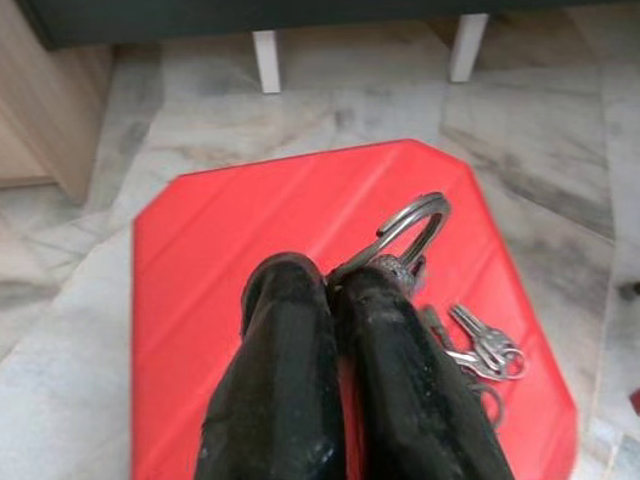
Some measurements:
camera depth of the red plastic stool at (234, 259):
345 millimeters
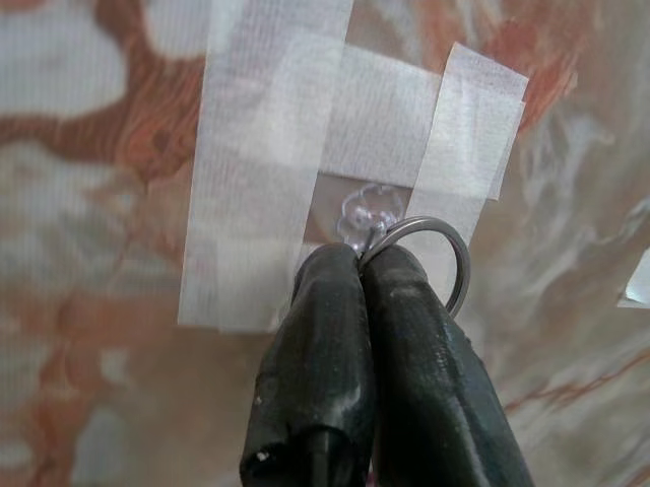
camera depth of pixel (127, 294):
110 millimeters
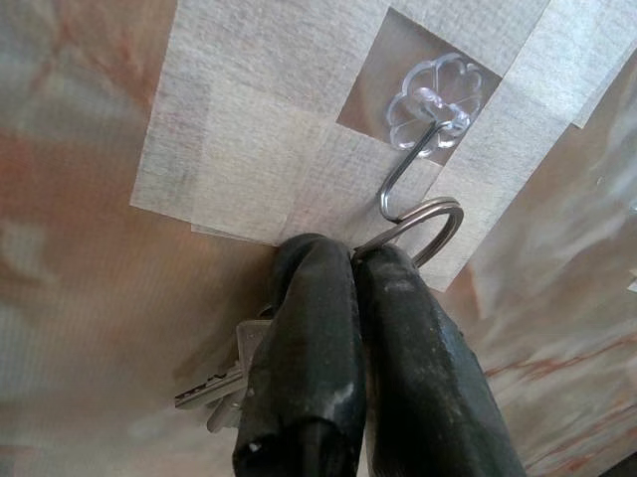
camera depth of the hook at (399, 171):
97 millimeters
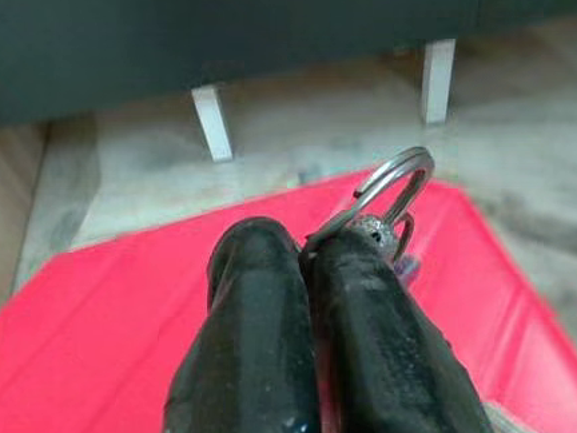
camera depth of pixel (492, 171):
908 millimeters
